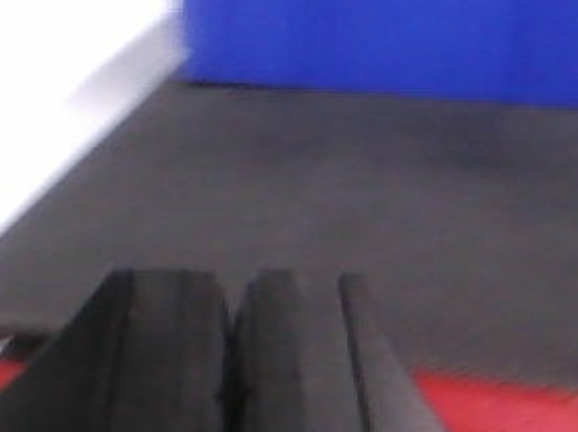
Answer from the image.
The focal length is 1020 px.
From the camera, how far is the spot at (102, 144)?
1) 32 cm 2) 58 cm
2) 58 cm
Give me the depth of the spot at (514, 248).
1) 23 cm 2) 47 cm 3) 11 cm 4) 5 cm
2) 47 cm
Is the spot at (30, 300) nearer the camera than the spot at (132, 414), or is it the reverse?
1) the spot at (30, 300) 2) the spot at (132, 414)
2) the spot at (132, 414)
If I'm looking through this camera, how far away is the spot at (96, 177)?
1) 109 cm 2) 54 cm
2) 54 cm
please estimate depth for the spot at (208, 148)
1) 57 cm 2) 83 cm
1) 57 cm
